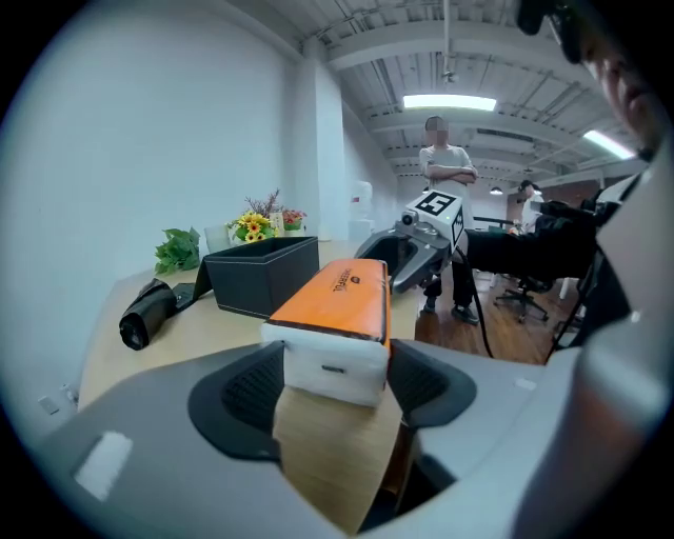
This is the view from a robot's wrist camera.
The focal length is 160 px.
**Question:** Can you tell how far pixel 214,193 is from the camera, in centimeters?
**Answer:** 75.8 centimeters.

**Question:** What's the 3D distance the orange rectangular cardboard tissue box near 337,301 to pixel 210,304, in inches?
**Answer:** 10.6 inches.

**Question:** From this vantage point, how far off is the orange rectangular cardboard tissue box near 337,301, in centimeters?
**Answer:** 11.9 centimeters.

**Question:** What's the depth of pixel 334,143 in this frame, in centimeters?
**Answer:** 131.5 centimeters.

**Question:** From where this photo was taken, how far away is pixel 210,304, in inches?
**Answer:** 9.6 inches.

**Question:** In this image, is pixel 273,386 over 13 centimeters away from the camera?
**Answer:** No.

